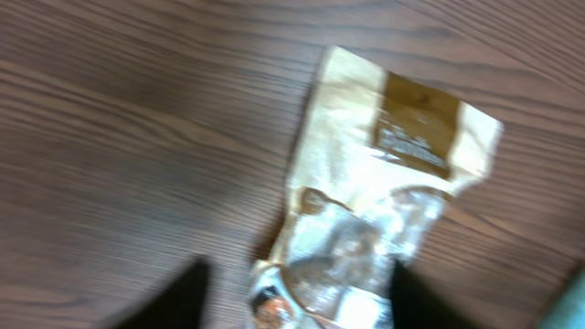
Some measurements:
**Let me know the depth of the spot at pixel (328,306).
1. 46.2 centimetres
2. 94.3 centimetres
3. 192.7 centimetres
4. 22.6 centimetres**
4

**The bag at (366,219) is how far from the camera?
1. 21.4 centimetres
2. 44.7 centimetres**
1

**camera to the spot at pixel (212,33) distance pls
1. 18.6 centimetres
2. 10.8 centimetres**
1

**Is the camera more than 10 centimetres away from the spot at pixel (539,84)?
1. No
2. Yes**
2

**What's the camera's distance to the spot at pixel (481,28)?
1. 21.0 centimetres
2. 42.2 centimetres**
1

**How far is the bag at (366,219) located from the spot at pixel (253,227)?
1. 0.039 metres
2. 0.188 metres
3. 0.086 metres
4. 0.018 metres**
3

